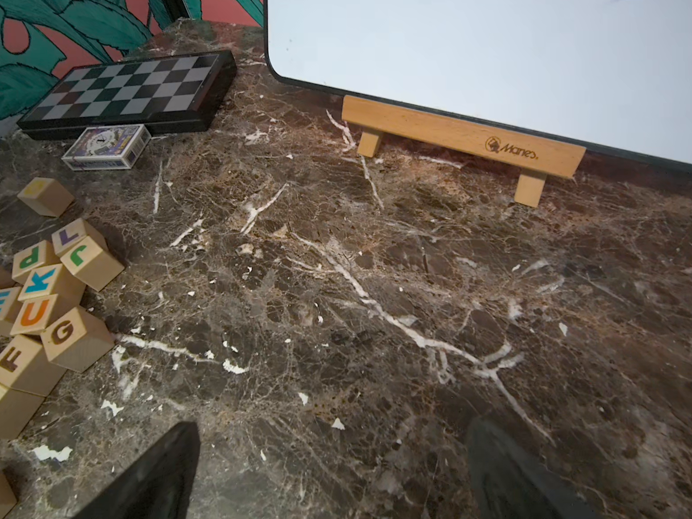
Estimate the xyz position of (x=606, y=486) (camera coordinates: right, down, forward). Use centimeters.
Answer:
(14.2, 11.6, 17.0)

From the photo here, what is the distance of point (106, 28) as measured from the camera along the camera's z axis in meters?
0.532

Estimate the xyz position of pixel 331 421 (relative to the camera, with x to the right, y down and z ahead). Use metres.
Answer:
(-0.010, 0.100, 0.196)

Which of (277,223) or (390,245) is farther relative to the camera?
(277,223)

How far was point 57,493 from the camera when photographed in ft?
0.597

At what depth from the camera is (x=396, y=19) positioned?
0.250 m

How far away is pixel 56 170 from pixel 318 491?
483 mm

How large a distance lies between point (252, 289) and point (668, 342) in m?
0.298

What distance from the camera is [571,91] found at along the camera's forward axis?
220 millimetres

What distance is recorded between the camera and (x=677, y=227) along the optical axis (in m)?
0.254

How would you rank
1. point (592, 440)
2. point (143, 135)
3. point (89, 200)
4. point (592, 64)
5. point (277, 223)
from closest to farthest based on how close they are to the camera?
point (592, 440) → point (592, 64) → point (277, 223) → point (89, 200) → point (143, 135)

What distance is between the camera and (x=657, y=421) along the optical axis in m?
0.185

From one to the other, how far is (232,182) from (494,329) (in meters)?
0.287

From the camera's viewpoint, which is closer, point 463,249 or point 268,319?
point 268,319

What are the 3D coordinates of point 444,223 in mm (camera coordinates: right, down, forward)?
(88, -30, 275)

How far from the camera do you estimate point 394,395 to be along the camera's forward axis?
20.2 centimetres

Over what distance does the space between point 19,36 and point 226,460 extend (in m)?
0.671

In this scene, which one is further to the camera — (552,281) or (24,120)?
(24,120)

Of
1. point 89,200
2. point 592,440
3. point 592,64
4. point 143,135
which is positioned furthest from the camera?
point 143,135

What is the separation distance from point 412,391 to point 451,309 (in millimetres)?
66

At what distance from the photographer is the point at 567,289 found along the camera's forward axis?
23.3cm

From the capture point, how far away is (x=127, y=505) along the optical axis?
2.38 inches

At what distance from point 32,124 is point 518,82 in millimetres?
589
